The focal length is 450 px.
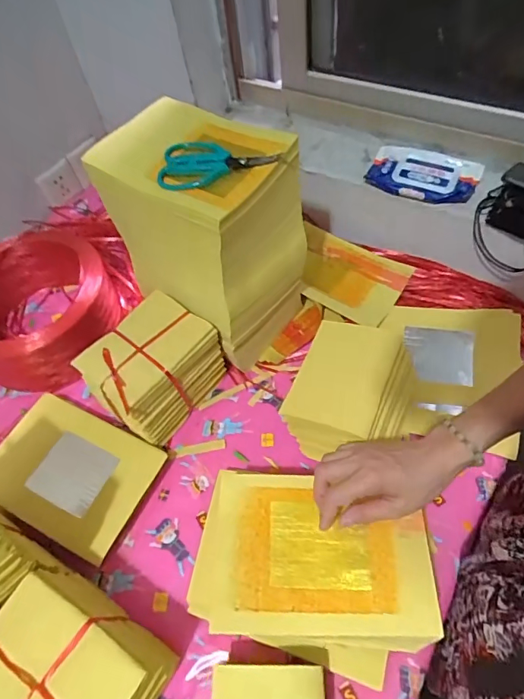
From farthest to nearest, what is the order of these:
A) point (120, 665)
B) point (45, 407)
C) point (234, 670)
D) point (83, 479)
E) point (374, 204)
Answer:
point (374, 204) → point (45, 407) → point (83, 479) → point (234, 670) → point (120, 665)

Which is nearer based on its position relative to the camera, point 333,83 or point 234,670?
point 234,670

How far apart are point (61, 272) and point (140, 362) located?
1.190 feet

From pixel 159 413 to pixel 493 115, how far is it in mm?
644

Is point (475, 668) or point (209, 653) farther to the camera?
point (209, 653)

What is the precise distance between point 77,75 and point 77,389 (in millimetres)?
704

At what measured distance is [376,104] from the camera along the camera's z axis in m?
0.771

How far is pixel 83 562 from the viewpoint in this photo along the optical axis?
58.3 cm

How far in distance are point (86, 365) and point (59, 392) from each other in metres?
0.208

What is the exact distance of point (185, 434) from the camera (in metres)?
0.685

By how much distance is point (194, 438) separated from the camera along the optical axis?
0.679m

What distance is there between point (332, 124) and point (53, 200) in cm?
62.3

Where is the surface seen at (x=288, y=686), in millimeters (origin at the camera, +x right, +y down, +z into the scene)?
(27, 342, 457)

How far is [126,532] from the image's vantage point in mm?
614

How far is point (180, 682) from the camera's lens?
51.7 centimetres

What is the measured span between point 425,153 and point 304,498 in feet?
1.882

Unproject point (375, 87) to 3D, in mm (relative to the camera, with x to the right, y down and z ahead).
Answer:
(189, -435, 747)

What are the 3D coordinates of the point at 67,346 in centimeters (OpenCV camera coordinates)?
(-31.4, -0.4, 72.9)

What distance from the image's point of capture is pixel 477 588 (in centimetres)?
44.3

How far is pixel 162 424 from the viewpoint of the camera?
2.136 ft

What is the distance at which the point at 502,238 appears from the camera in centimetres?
65.4

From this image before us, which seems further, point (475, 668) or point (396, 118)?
point (396, 118)

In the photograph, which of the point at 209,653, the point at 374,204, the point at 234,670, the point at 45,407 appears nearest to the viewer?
the point at 234,670
